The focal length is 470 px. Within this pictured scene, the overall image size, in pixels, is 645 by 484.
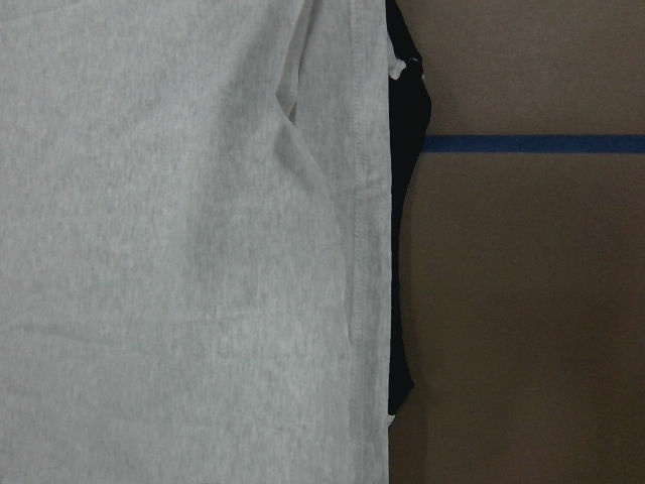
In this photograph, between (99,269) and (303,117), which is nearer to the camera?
(303,117)

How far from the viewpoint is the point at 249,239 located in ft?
0.898

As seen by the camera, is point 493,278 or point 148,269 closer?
point 493,278

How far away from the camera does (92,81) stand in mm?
315

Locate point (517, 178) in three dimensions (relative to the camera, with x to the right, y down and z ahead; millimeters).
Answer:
(106, -34, 256)

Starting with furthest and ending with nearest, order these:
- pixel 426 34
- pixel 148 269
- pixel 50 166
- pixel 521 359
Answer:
pixel 50 166, pixel 148 269, pixel 426 34, pixel 521 359

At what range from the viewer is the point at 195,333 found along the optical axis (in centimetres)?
27.7

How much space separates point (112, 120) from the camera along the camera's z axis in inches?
12.11

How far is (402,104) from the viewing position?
10.46 inches

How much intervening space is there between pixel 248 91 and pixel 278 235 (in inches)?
3.45

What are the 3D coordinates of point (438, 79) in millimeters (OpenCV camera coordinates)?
(66, -93, 269)

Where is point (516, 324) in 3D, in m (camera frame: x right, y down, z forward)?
(0.103, 0.045, 0.250)

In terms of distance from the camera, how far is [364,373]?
25.6 cm

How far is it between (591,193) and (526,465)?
0.147 metres

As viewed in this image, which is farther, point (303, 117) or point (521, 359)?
point (303, 117)

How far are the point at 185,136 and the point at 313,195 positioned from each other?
0.094 m

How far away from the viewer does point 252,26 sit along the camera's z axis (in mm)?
290

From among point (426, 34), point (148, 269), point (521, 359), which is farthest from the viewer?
point (148, 269)

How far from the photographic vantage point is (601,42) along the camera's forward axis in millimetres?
252

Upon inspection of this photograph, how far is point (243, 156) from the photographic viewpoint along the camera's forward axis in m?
0.280

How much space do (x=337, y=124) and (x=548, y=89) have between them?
118 millimetres

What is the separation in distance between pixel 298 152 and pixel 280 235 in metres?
0.049

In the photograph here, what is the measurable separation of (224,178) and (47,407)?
0.623 feet
